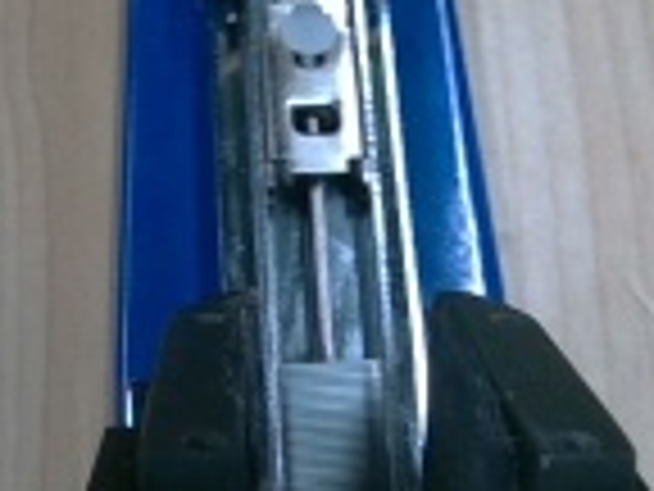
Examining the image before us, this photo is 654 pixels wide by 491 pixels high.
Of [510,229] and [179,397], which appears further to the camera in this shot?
[510,229]

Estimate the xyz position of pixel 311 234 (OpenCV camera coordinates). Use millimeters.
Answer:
(-2, -1, 133)

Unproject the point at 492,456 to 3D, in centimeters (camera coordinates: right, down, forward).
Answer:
(1.3, 1.7, 7.9)

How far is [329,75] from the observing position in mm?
132

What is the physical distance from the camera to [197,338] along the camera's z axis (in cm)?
9.1

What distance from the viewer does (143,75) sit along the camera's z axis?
14.9cm

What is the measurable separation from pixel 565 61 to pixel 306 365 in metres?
0.083

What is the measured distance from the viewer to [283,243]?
5.27 inches

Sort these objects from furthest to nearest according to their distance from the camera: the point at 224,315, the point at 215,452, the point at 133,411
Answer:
the point at 133,411 → the point at 224,315 → the point at 215,452

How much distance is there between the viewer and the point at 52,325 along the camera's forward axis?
0.147 meters

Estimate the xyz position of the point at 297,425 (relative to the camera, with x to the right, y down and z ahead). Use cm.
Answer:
(-0.3, 1.9, 10.3)

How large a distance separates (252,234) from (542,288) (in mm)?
48

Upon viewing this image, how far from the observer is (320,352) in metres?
0.113

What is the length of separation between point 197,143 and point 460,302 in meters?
0.060

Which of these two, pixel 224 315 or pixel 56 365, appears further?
pixel 56 365

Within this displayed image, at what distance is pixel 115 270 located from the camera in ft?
0.493

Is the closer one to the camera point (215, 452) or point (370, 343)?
point (215, 452)

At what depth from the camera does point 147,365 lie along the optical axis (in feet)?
0.455

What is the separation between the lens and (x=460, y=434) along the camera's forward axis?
8.7 centimetres

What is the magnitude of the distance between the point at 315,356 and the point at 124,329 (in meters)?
0.041

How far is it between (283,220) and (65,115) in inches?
1.79

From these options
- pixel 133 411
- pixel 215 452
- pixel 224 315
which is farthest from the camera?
pixel 133 411

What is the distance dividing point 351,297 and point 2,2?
8.2 centimetres
